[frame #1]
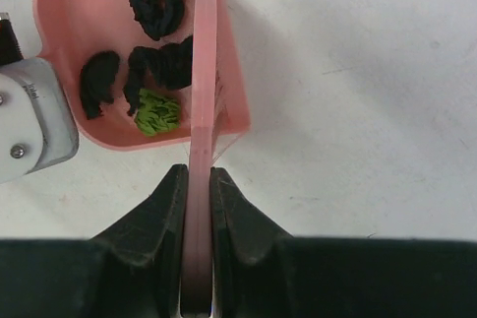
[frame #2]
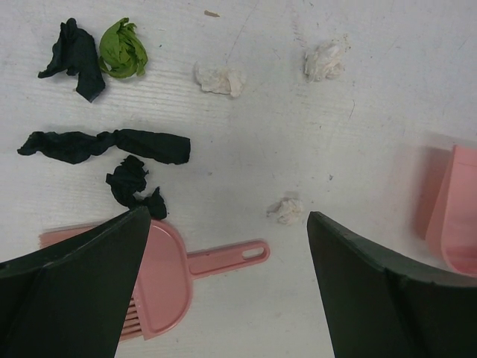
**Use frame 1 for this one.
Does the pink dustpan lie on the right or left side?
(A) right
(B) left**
(B) left

